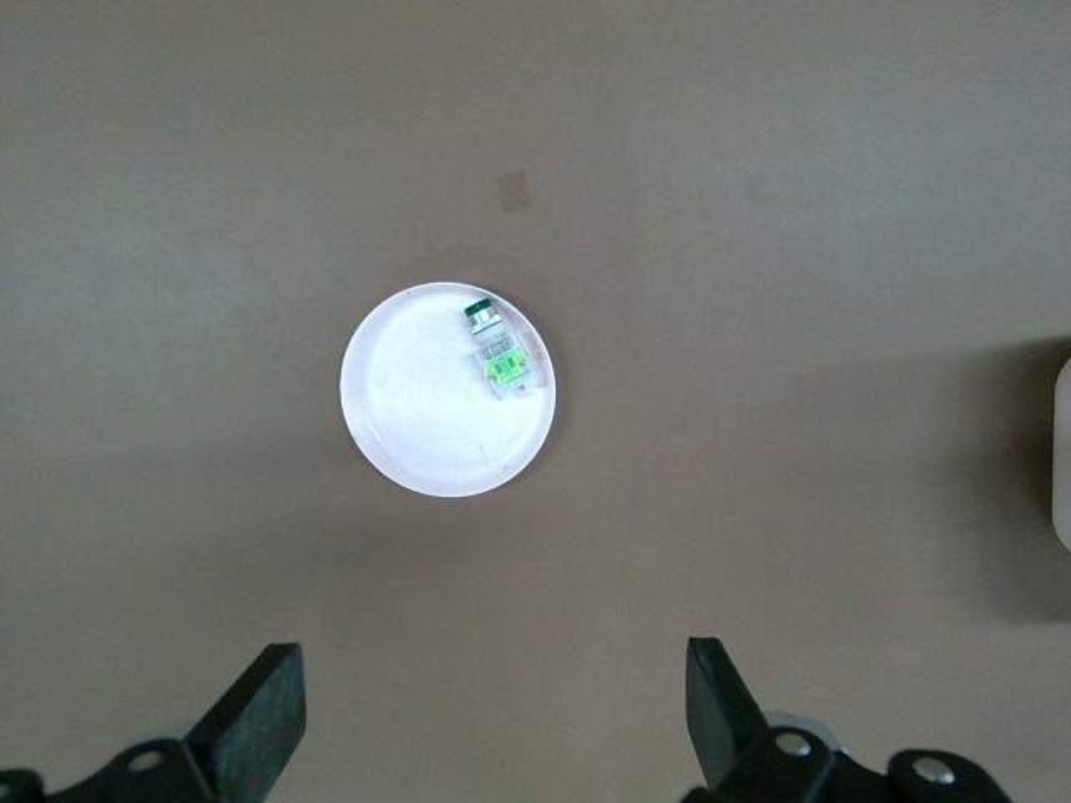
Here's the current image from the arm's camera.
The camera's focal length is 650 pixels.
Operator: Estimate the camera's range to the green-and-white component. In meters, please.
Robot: 0.53 m.
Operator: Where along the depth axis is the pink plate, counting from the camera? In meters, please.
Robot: It's 0.57 m away.
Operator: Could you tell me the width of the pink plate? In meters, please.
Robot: I'd say 0.19 m.
